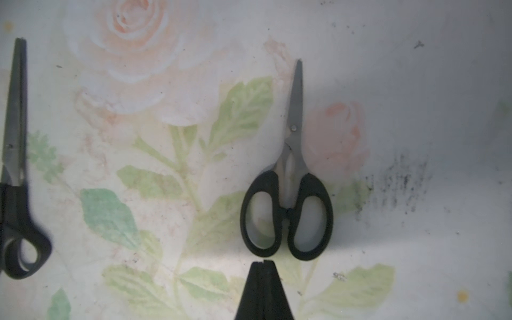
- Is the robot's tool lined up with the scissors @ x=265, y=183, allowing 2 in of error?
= yes
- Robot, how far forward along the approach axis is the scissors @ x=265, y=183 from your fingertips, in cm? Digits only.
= 4
